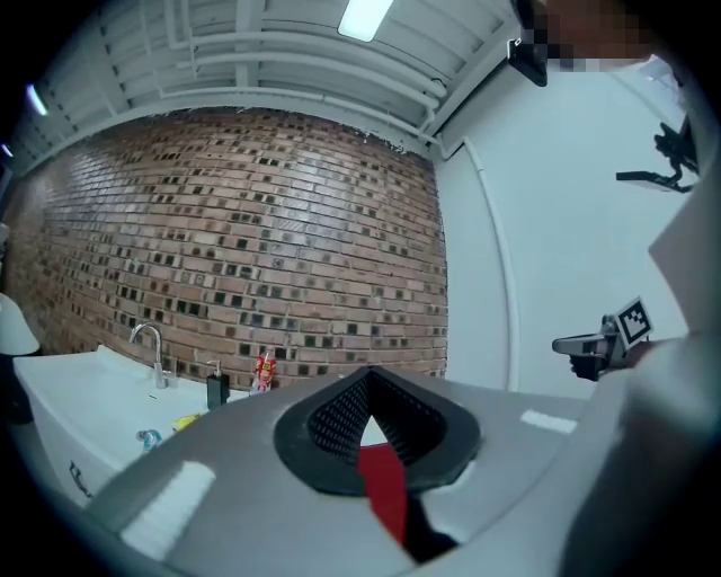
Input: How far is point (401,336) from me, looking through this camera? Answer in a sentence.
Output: The z-distance from the camera to point (401,336) is 81.7 centimeters.
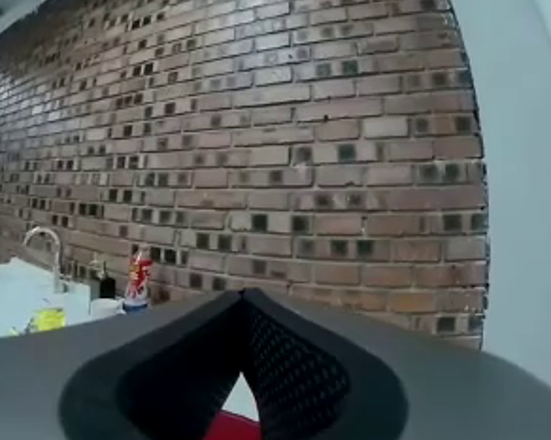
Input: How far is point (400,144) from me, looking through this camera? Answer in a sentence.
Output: The z-distance from the camera to point (400,144) is 67.7 centimeters.
